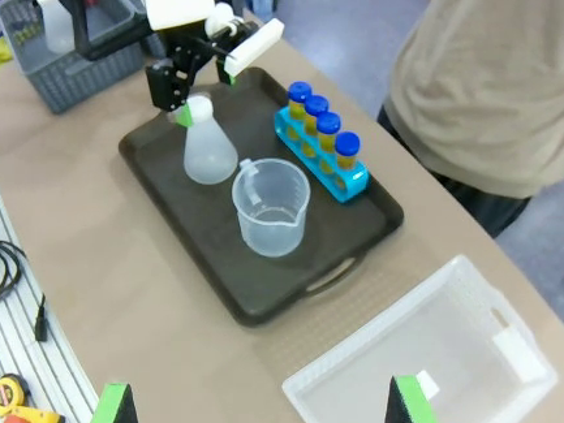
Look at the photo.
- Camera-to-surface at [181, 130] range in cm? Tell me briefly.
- 77.8 centimetres, roughly.
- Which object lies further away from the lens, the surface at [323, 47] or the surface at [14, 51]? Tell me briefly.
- The surface at [323, 47], I'd say.
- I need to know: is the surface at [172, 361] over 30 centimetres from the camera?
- Yes
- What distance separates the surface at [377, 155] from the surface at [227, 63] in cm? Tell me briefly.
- Close to 35.2 centimetres.
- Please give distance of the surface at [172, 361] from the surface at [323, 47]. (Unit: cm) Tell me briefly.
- Estimated: 189.7 centimetres.
